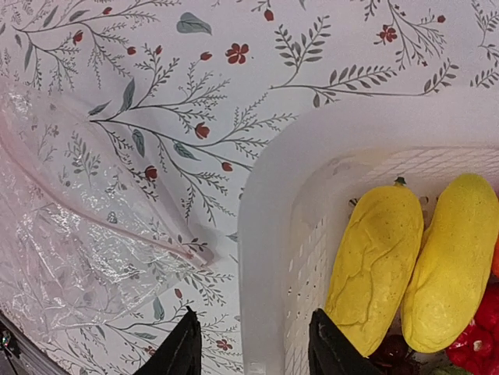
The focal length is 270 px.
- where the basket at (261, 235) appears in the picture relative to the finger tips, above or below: above
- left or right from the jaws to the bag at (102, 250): left
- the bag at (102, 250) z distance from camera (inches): 8.6
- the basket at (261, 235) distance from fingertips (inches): 3.6
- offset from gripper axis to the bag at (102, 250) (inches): left by 5.5, down by 2.4
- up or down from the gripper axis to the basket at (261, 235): down
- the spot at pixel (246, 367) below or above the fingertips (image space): below
